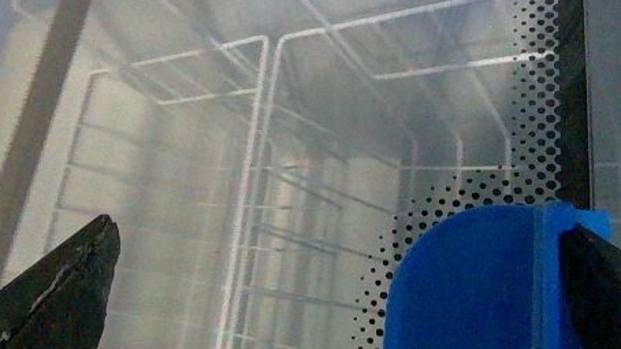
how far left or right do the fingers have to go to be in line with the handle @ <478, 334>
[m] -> right by 0.025
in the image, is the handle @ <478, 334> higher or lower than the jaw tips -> lower
